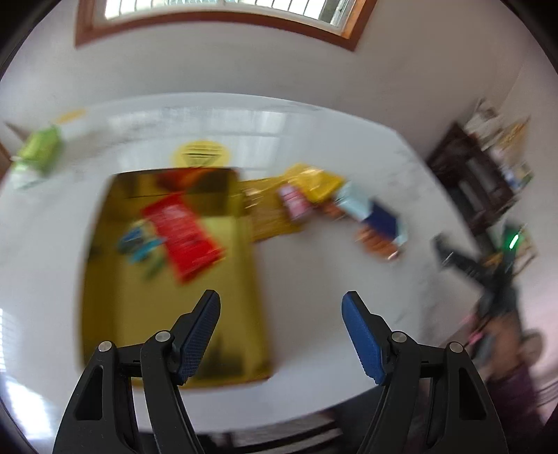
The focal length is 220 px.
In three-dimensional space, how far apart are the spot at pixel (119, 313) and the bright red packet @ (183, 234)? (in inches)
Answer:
4.7 inches or so.
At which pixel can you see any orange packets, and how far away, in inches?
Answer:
(377, 243), 11.7 inches
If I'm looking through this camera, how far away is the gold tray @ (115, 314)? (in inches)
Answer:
The depth is 6.7 inches.
